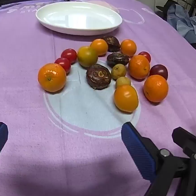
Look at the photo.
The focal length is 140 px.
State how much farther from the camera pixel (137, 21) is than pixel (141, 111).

~217 millimeters

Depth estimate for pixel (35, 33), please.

~294 millimeters

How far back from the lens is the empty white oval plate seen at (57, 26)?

~266 millimeters

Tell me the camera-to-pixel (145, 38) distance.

~364 millimeters

